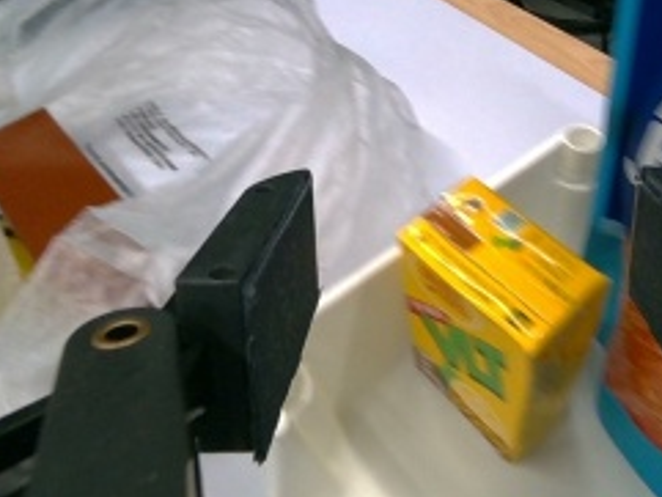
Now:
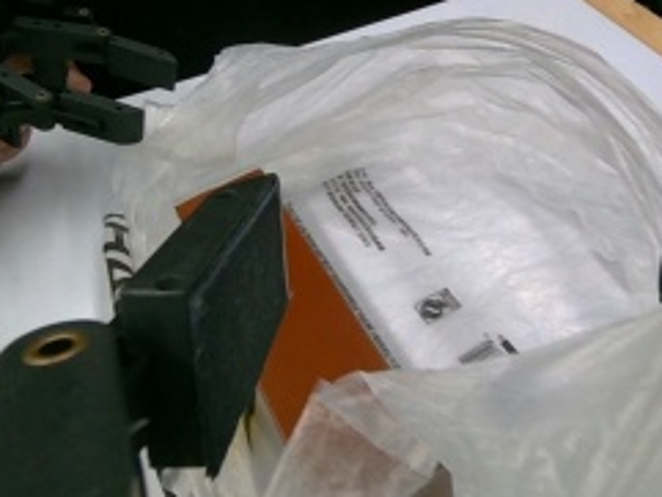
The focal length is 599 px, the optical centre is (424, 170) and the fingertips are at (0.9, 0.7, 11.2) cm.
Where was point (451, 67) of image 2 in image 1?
out of view
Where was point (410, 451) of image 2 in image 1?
[146, 269]
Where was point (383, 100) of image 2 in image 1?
[144, 31]
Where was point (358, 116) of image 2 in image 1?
[126, 50]
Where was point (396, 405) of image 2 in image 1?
[135, 230]
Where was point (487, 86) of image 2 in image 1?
[232, 9]
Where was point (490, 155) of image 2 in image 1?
[260, 76]
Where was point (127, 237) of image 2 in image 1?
out of view
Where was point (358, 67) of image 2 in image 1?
[113, 3]
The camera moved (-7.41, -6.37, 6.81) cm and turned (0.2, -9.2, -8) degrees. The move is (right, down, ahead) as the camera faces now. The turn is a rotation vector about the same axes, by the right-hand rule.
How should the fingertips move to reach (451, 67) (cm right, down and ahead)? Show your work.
In image 1: out of view, so can't triangulate
Estimated depth ≈ 29.6 cm
Right of the camera = (x − centre x) × depth ÷ focal length = (451 − 424) × 29.6 ÷ 599 = 1.3 cm
Down from the camera = (y − centre y) × depth ÷ focal length = (67 − 170) × 29.6 ÷ 599 = -5.1 cm
From the fingertips = (right, down, depth) − fingertips = (1.3, -5.1, 29.6) − (0.9, 0.7, 11.2) = (0.4, -5.8, 18.4) cm
Is that point where the fingertips would close? no
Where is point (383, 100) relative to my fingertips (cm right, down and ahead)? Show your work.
In image 1: (144, 31)
Lens distortion: small
Corrected for the turn = (144, 31) rotated by (-0.2, 9.2, 8) degrees = (274, 12)
Disparity in x = 274 − 383 = -109 px
Pixels from centre = 274 − 424 = -150 px
Depth = (focal length × move right − pixels from centre × move ahead) ÷ disparity = (599 × (-7.41) − (-150) × 6.81) ÷ (-109) = (-4438.59 − (-1021.5)) ÷ (-109) = -3417.09 ÷ (-109) = 31.3 cm
Right of the camera = (x − centre x) × depth ÷ focal length = (383 − 424) × 31.3 ÷ 599 = -2.1 cm
Down from the camera = (y − centre y) × depth ÷ focal length = (100 − 170) × 31.3 ÷ 599 = -3.7 cm
From the fingertips = (right, down, depth) − fingertips = (-2.1, -3.7, 31.3) − (0.9, 0.7, 11.2) = (-3.0, -4.4, 20.1) cm
Is that point where the fingertips would close? no
